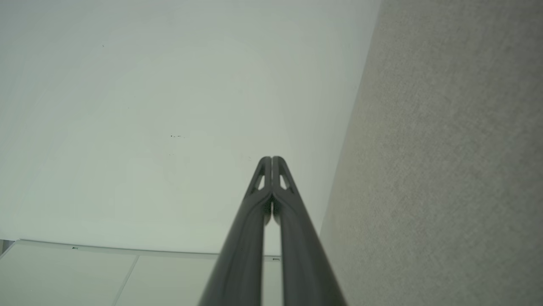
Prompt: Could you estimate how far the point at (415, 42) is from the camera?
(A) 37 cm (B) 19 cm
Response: B

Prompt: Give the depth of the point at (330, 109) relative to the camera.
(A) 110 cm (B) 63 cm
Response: B

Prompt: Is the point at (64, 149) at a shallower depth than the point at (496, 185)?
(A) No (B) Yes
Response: A

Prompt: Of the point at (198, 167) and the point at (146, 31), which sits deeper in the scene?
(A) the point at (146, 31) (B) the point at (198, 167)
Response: B

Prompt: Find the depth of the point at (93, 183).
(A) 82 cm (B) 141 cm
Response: A

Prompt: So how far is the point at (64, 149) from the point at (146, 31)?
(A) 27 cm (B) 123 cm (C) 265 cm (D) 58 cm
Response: D

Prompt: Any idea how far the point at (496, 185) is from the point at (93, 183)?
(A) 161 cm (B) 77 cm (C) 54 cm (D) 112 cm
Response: D

